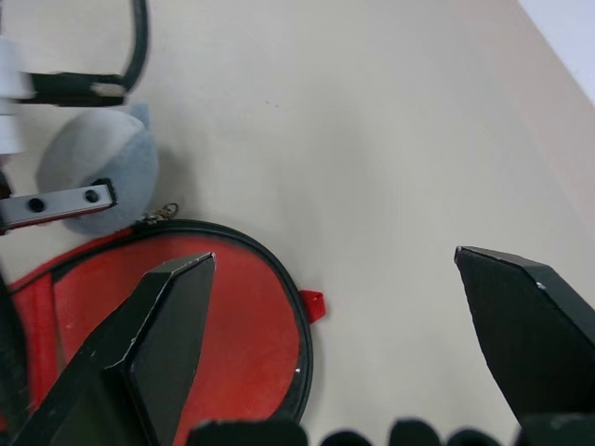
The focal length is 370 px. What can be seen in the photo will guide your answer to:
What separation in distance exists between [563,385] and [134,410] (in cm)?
7.4

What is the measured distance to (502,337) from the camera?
8.2 cm

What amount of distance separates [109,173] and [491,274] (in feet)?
0.687

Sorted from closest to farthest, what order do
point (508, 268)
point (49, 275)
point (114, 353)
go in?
point (114, 353)
point (508, 268)
point (49, 275)

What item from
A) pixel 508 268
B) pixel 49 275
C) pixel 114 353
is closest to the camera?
pixel 114 353

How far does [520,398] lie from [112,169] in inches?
8.74

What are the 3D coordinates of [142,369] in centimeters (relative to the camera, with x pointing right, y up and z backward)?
(-2.5, -2.5, -6.2)

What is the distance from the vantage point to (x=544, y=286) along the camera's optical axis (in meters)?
0.071

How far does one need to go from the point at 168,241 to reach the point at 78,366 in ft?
0.684

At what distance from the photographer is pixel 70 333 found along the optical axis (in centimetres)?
22.1

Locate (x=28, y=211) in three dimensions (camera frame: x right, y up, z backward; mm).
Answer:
(-116, 5, -159)

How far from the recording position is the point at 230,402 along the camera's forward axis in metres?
0.227

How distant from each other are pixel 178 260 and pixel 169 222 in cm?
18.1

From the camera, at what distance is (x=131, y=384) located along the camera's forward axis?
5.9 cm

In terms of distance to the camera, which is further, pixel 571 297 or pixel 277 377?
pixel 277 377

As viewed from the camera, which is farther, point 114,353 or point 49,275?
point 49,275

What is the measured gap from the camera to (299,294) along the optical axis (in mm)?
271

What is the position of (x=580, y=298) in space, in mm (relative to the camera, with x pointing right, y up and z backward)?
(55, -14, -69)

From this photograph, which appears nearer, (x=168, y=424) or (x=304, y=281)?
(x=168, y=424)

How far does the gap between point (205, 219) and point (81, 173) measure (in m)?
0.097

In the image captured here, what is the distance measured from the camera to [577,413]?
0.066 metres

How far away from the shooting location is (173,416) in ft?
0.237

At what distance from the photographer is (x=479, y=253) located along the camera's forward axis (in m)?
0.094
